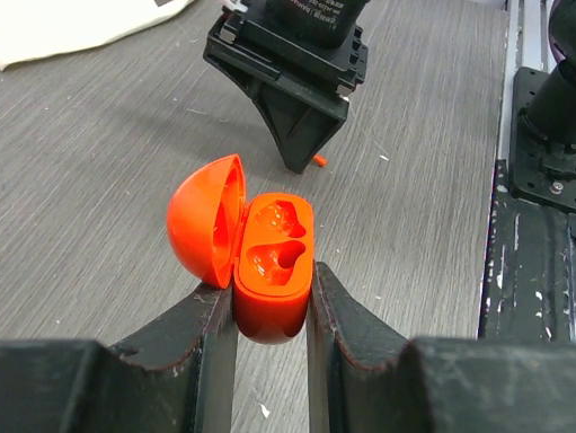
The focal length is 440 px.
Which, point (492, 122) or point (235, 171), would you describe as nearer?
point (235, 171)

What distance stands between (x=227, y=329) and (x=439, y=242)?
26.7 centimetres

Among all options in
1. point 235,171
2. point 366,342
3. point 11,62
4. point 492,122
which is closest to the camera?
point 366,342

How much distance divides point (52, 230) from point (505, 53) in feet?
1.699

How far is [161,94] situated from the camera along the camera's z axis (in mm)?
398

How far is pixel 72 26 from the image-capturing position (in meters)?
0.415

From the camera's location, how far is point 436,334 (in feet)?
0.961

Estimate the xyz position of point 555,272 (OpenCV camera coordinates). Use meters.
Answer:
(0.202, 0.042, 0.337)

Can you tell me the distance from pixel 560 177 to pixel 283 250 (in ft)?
1.182

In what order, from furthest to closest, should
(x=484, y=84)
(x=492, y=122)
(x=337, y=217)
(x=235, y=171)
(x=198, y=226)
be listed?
(x=484, y=84) → (x=492, y=122) → (x=337, y=217) → (x=235, y=171) → (x=198, y=226)

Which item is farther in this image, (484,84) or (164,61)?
(484,84)

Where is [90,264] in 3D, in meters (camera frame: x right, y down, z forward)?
(-0.131, 0.032, 0.288)

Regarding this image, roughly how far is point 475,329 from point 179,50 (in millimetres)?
367

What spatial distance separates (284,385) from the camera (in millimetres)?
259

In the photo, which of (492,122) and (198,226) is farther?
(492,122)

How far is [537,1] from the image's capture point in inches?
24.32

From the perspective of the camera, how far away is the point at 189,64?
0.429 metres

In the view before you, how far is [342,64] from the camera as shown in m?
0.272

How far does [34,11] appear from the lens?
406 millimetres

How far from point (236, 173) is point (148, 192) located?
218mm

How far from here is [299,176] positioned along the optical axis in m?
0.360

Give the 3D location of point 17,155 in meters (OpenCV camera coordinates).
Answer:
(-0.209, -0.048, 0.333)

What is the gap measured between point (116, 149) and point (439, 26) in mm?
414
